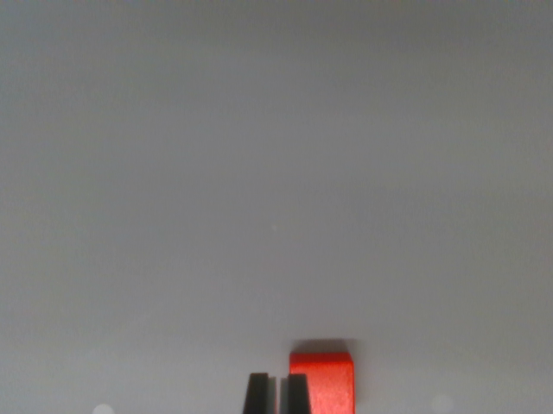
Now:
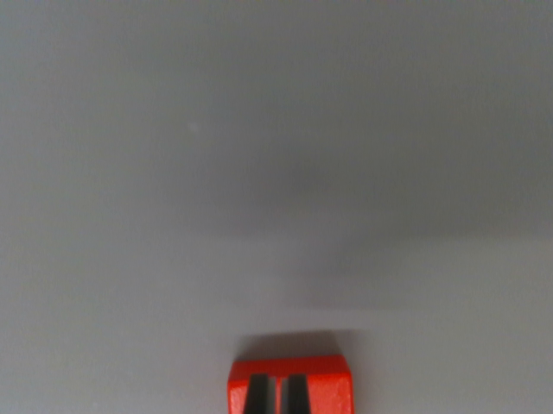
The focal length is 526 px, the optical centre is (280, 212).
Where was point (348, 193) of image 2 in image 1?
[355, 265]
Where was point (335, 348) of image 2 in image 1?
[345, 348]
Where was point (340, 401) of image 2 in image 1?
[347, 376]
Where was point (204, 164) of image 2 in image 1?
[279, 247]
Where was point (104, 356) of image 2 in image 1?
[222, 347]
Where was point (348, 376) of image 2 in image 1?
[352, 363]
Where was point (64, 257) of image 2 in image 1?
[204, 294]
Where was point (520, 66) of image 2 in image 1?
[449, 202]
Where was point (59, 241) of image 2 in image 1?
[201, 286]
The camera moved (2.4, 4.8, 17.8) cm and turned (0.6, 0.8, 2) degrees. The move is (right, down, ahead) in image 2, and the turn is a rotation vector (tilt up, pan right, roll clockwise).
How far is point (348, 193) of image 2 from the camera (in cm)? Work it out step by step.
Match in image 1: (355, 265)
Lens distortion: small
Corrected for the turn = (355, 265) rotated by (-0.6, -0.8, -2) degrees = (349, 268)
Shift in y = 268 − 193 = 75 px
Pixels from centre = 268 − 212 = 56 px
Depth = (focal length × move down − pixels from centre × move ahead) / shift = (526 × 4.8 − 56 × 17.8) / 75 = (2524.8 − 996.8) / 75 = 1528 / 75 = 20.4 cm
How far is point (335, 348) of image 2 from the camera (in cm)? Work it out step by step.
Match in image 1: (345, 348)
Lens distortion: small
Corrected for the turn = (345, 348) rotated by (-0.6, -0.8, -2) degrees = (343, 351)
Shift in x = 343 − 335 = 8 px, too small to triangulate
Depth by eye ≈ 20.9 cm
